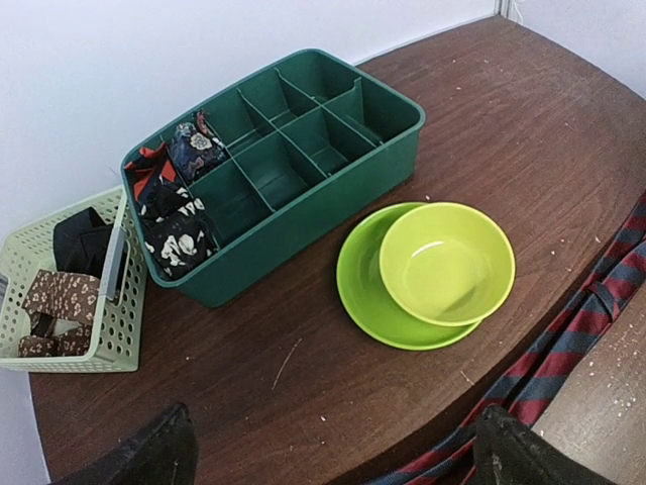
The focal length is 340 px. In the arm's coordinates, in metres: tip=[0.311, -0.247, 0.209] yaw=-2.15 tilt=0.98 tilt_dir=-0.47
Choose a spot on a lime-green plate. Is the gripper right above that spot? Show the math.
Lime-green plate: pixel (368, 303)
Spot straight below the gripper: (372, 435)
Offset right in the image: about 0.001 m
Offset up in the image: about 0.117 m
Image right, in the arm's axes = (cos(yaw), sin(yaw)) = (cos(-2.15), sin(-2.15)) = (-0.547, -0.837)
Image up, in the arm's axes = (-sin(yaw), cos(yaw)) = (0.837, -0.547)
Move = offset right * image right + offset up * image up = 0.001 * (-0.547, -0.837) + 0.117 * (0.837, -0.547) = (0.097, -0.065) m
Target = tip + move = (0.311, -0.247) + (0.097, -0.065) = (0.408, -0.312) m
Length of the move = sqrt(0.097^2 + (-0.065)^2) = 0.117 m
Lined up (within 0.02 m)? 0.117 >= 0.02, so no
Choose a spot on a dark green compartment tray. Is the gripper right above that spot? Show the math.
Dark green compartment tray: pixel (319, 136)
Spot straight below the gripper: (372, 435)
Offset right in the image: about -0.046 m
Offset up in the image: about 0.325 m
Image right, in the arm's axes = (cos(yaw), sin(yaw)) = (cos(-2.15), sin(-2.15)) = (-0.547, -0.837)
Image up, in the arm's axes = (-sin(yaw), cos(yaw)) = (0.837, -0.547)
Move = offset right * image right + offset up * image up = -0.046 * (-0.547, -0.837) + 0.325 * (0.837, -0.547) = (0.297, -0.139) m
Target = tip + move = (0.311, -0.247) + (0.297, -0.139) = (0.608, -0.386) m
Length of the move = sqrt(0.297^2 + (-0.139)^2) = 0.328 m
Lined up (within 0.02 m)? 0.328 >= 0.02, so no
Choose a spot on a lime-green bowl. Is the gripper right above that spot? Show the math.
Lime-green bowl: pixel (447, 267)
Spot straight below the gripper: (372, 435)
Offset right in the image: about 0.077 m
Offset up in the image: about 0.145 m
Image right, in the arm's axes = (cos(yaw), sin(yaw)) = (cos(-2.15), sin(-2.15)) = (-0.547, -0.837)
Image up, in the arm's axes = (-sin(yaw), cos(yaw)) = (0.837, -0.547)
Move = offset right * image right + offset up * image up = 0.077 * (-0.547, -0.837) + 0.145 * (0.837, -0.547) = (0.079, -0.144) m
Target = tip + move = (0.311, -0.247) + (0.079, -0.144) = (0.390, -0.391) m
Length of the move = sqrt(0.079^2 + (-0.144)^2) = 0.164 m
Lined up (within 0.02 m)? 0.164 >= 0.02, so no
